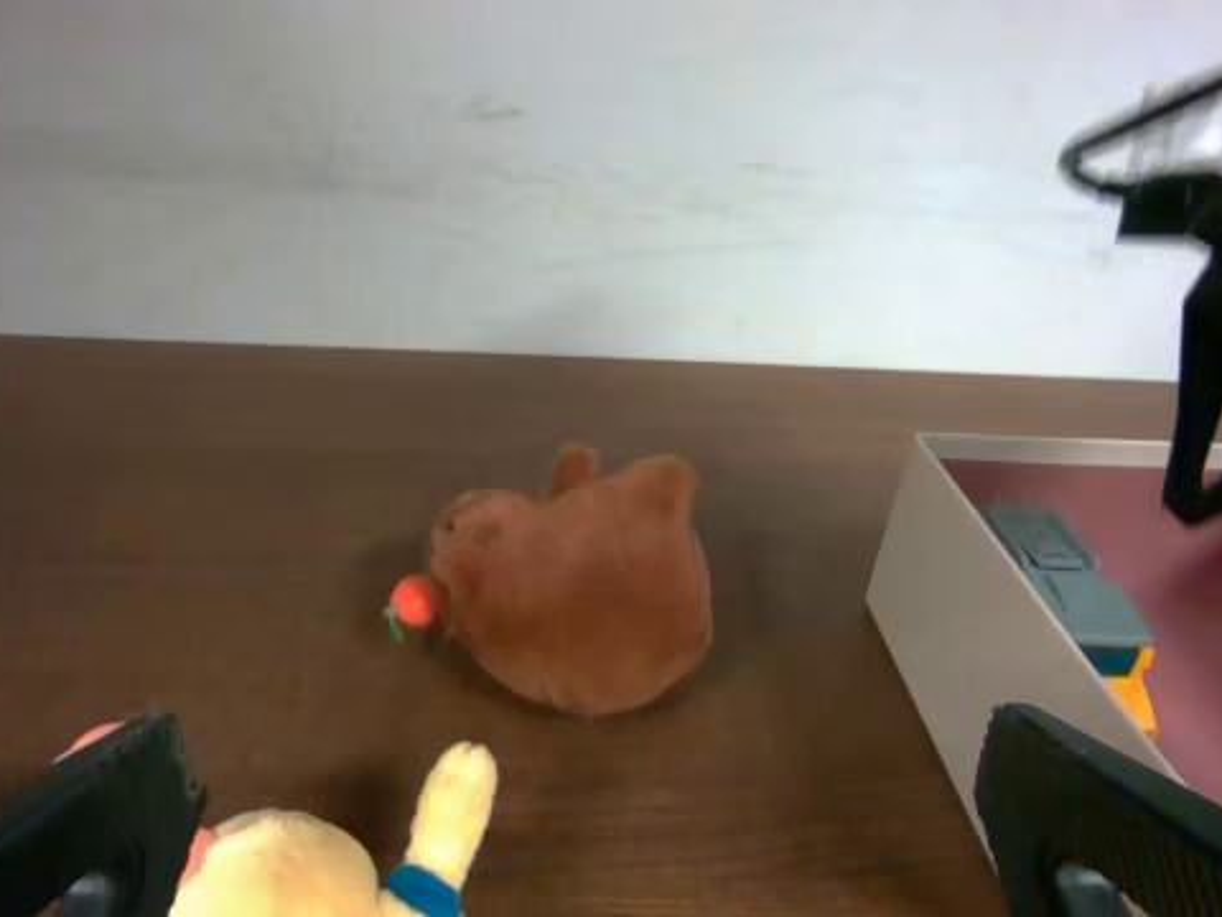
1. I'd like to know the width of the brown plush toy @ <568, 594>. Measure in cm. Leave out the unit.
11.0
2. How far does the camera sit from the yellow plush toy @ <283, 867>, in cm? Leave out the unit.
19.8
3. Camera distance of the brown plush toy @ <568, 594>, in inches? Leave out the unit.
11.7
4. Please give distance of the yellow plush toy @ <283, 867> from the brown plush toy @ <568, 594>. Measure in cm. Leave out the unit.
12.9
